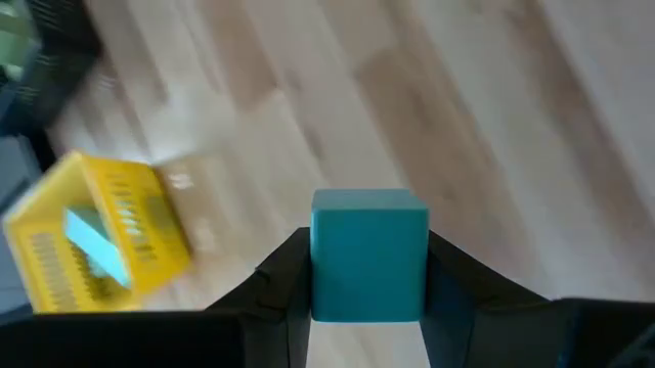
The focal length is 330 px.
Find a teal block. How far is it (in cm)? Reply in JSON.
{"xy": [369, 223], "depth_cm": 7.9}
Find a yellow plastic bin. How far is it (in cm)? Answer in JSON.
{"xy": [110, 184], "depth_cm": 22.5}
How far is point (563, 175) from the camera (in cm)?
14.6
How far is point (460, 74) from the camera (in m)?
0.159
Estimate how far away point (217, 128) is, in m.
0.237
